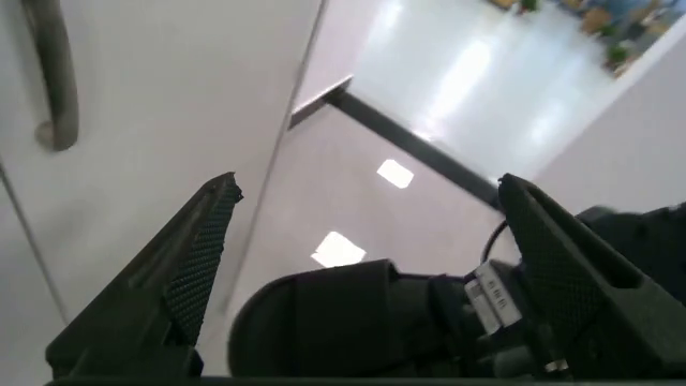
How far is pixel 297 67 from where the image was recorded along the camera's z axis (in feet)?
1.140

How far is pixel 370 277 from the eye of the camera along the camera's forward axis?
0.890 feet
